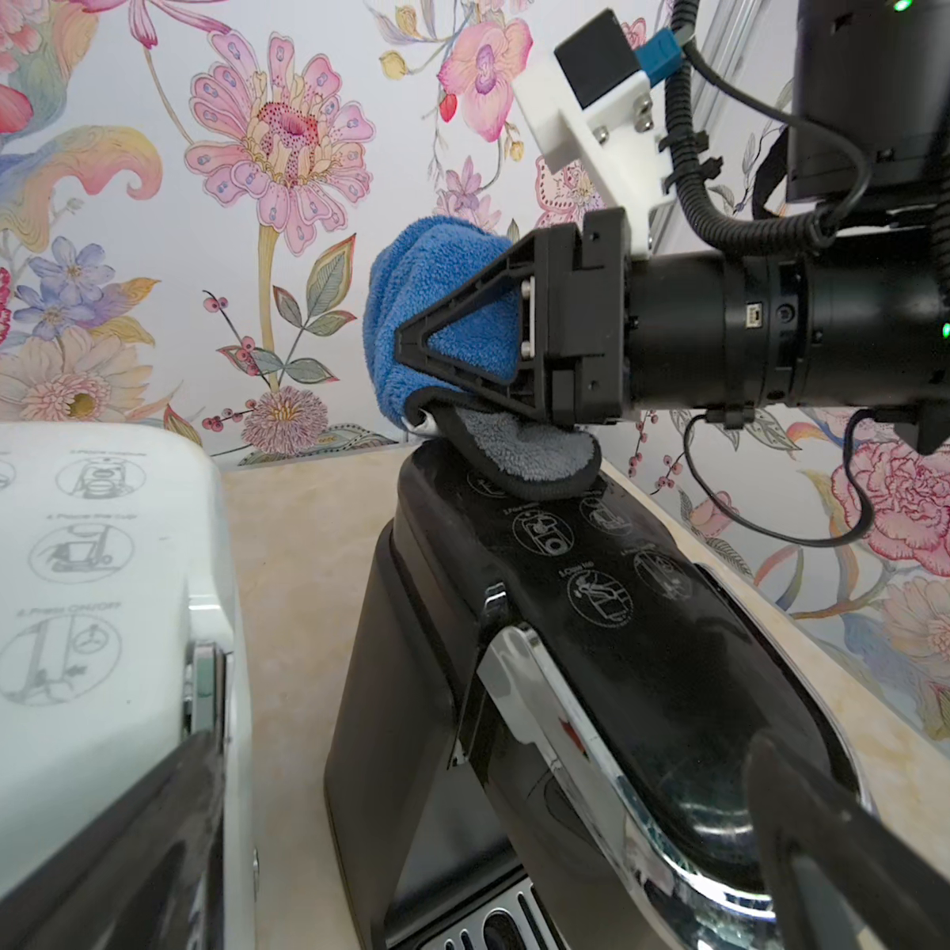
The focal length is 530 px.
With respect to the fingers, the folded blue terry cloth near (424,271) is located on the left.
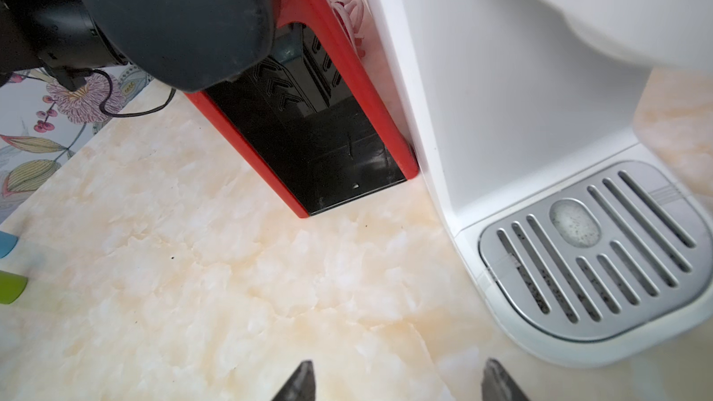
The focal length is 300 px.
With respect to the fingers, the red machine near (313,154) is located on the left.
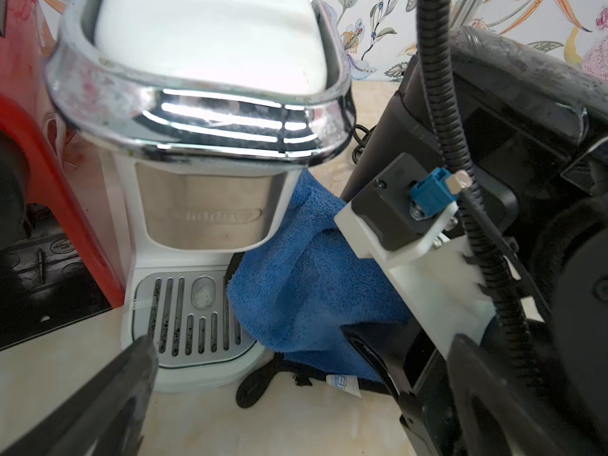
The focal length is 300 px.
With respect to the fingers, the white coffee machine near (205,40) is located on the left.
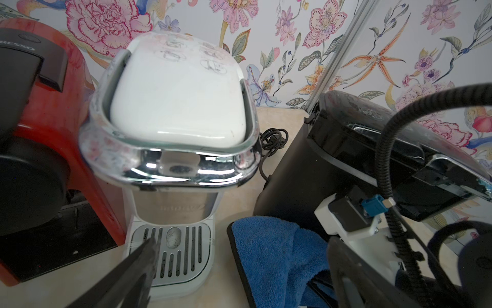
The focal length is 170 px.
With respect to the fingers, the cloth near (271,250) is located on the right.
